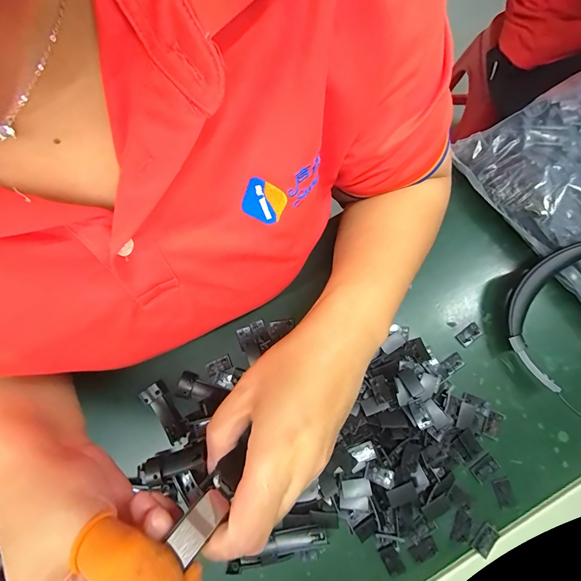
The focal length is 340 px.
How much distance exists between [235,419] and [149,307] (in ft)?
0.306

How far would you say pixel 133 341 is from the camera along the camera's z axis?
0.769ft

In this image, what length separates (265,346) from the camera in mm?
349

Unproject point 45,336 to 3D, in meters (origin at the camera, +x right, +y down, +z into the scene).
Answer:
(-0.154, 0.029, 0.210)

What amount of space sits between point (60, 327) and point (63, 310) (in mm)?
14

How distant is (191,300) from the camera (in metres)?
0.232

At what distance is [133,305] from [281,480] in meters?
0.139

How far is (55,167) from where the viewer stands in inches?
6.42

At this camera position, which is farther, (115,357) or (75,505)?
(115,357)

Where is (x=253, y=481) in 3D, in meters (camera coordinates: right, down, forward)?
(-0.018, 0.092, 0.162)

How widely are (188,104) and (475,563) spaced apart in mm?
422

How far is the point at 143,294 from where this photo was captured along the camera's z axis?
0.216 meters

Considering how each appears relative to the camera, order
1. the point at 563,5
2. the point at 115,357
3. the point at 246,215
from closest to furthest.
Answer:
the point at 246,215 < the point at 115,357 < the point at 563,5

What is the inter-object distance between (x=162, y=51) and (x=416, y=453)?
0.342 m

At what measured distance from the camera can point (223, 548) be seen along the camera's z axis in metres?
0.159

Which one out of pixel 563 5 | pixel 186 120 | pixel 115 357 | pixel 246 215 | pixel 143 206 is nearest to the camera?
pixel 186 120

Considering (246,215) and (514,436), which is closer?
(246,215)

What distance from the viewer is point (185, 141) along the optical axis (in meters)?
0.151

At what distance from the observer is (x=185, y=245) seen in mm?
207

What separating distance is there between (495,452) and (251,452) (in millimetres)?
276

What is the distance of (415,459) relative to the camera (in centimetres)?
30.6

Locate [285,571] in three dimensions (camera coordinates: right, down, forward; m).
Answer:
(-0.004, 0.256, 0.305)

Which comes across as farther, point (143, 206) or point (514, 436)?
point (514, 436)
